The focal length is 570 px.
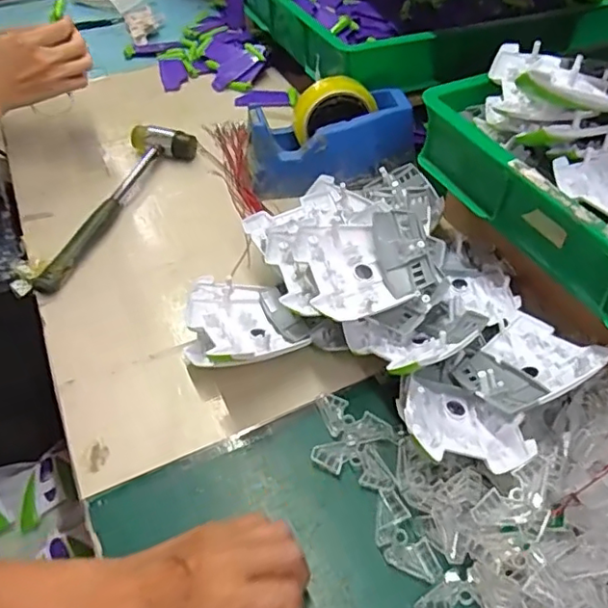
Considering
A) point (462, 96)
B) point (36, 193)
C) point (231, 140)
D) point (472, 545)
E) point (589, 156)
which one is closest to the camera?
point (472, 545)

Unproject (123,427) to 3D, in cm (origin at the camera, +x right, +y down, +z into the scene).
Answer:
(-14.5, 9.8, 49.1)

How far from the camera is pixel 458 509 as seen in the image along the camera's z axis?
41.7cm

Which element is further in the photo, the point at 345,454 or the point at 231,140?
the point at 231,140

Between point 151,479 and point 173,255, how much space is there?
0.255 metres

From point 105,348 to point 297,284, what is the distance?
0.611 feet

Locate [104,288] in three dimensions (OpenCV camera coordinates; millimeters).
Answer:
(-202, -18, 605)

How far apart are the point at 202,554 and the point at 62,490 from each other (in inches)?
19.78

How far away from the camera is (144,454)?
1.558 ft

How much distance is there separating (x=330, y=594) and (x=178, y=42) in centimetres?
86.0

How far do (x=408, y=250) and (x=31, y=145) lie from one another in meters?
0.565

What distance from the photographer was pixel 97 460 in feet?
1.556

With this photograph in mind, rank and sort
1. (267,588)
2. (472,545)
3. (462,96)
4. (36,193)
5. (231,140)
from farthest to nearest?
(231,140) > (36,193) > (462,96) > (472,545) > (267,588)

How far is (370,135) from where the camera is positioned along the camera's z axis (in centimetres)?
64.6

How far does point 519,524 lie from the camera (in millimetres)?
401

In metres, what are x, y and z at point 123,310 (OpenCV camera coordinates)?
(-0.176, 0.005, 0.584)

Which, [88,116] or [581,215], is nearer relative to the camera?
[581,215]

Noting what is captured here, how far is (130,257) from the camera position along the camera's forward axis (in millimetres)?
636

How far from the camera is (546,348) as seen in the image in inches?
19.14

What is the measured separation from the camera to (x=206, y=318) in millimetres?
516

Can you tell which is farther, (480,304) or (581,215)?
(480,304)

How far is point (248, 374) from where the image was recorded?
20.64 inches

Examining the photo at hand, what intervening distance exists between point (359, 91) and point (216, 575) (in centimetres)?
51.9
